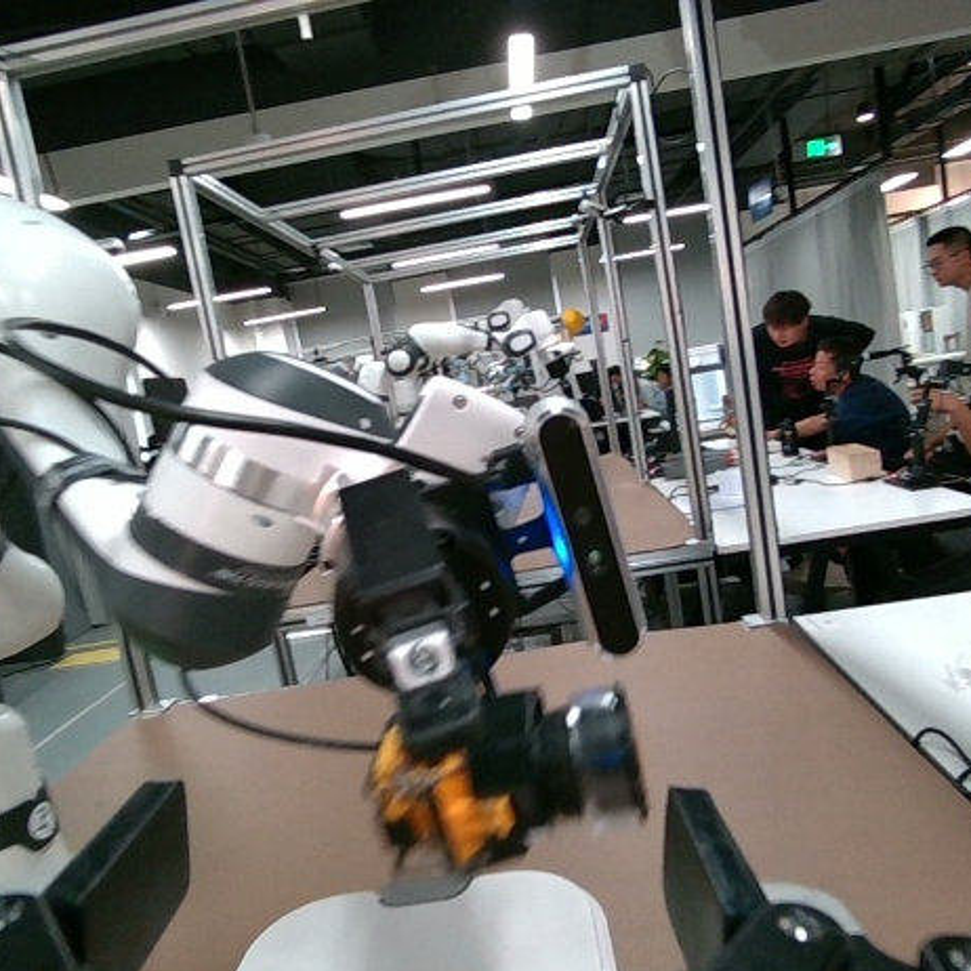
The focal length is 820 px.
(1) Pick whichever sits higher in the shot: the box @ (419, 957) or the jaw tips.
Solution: the jaw tips
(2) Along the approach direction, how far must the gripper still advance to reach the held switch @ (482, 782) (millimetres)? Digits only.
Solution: 140
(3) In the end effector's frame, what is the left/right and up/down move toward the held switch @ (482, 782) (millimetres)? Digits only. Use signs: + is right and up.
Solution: (11, -62)
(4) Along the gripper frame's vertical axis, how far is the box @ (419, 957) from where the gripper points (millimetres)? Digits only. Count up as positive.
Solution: -249
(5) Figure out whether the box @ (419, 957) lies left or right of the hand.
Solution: left
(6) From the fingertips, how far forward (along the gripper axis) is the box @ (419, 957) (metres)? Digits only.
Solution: 0.299
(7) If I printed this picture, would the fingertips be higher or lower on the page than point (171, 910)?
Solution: higher
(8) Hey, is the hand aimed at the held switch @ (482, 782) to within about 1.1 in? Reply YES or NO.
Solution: NO
